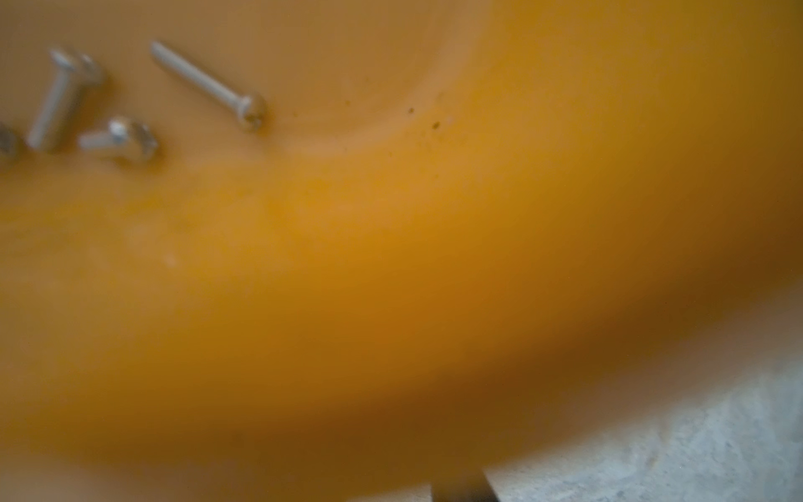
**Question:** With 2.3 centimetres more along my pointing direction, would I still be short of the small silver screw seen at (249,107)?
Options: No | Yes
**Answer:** No

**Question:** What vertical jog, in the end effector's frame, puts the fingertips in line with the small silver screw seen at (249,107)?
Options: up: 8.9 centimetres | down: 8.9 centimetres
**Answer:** up: 8.9 centimetres

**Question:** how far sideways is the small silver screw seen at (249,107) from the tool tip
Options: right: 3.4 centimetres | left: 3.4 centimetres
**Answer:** left: 3.4 centimetres

